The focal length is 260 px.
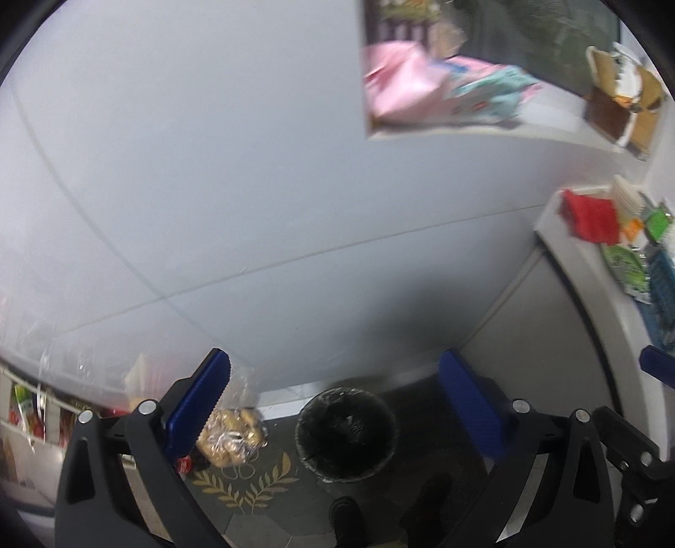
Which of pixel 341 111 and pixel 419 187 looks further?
pixel 419 187

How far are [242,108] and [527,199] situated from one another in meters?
0.336

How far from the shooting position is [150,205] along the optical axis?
0.525 ft

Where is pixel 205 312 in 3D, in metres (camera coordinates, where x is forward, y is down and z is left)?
(0.300, 0.039, 0.162)

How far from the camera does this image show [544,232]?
0.303 m

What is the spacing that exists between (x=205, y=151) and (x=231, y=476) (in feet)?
3.613

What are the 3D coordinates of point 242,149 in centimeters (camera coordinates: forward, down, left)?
(15.2, -9.0, 6.1)

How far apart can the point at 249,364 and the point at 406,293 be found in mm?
336

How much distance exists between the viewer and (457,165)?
0.657 feet

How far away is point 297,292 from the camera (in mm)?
311

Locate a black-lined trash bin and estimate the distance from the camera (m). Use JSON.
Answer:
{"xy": [346, 430], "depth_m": 0.800}

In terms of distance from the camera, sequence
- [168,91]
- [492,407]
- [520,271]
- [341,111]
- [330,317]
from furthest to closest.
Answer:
[520,271], [330,317], [341,111], [168,91], [492,407]

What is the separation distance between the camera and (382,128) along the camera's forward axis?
16.7cm

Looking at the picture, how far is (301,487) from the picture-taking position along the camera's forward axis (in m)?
0.727

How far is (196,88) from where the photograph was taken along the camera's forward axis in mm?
105

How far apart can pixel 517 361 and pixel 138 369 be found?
859 millimetres

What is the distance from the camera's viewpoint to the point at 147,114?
10.5 cm

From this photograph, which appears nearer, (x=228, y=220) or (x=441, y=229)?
(x=228, y=220)
